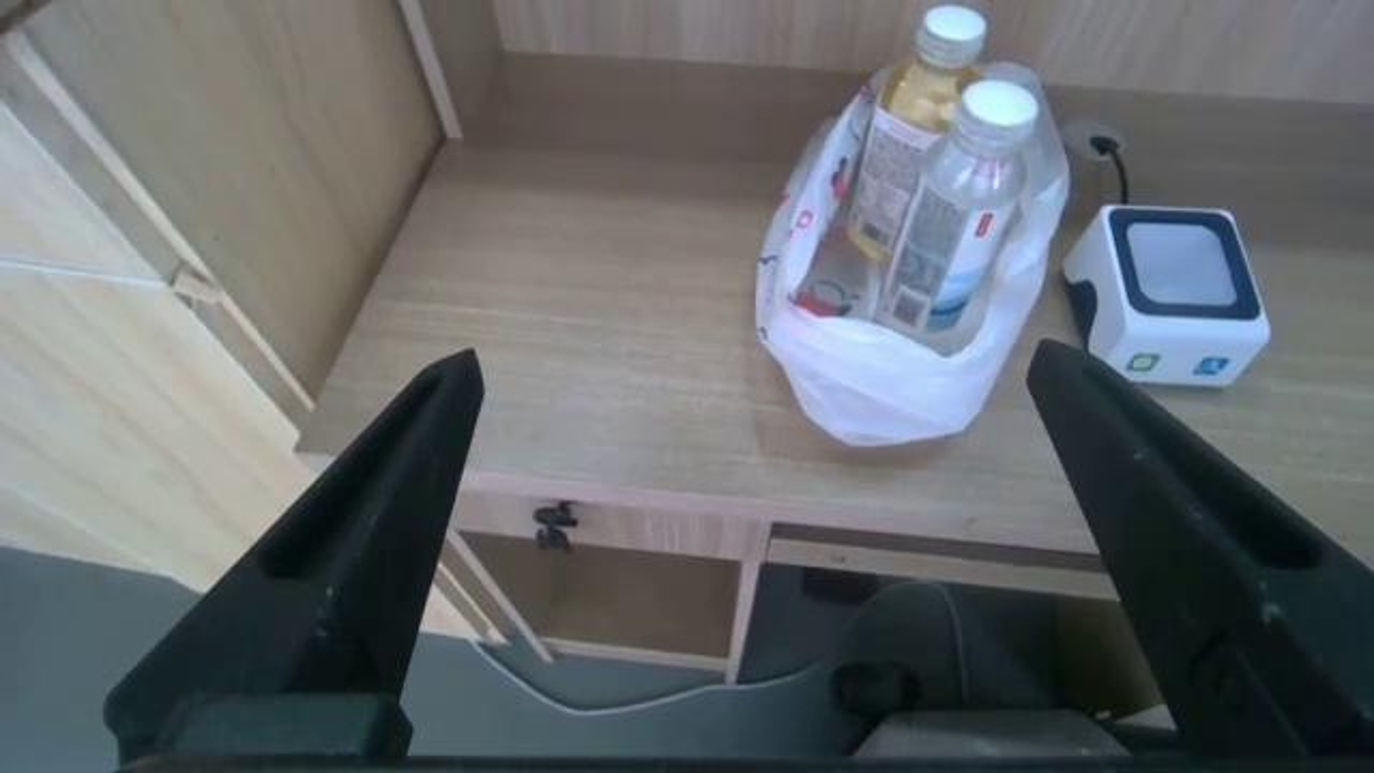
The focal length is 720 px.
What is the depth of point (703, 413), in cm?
48.8
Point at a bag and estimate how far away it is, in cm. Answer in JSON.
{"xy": [889, 394], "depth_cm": 42.5}
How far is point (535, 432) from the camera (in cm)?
48.0
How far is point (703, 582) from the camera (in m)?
1.034
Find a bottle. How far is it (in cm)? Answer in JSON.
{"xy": [971, 185], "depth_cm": 38.0}
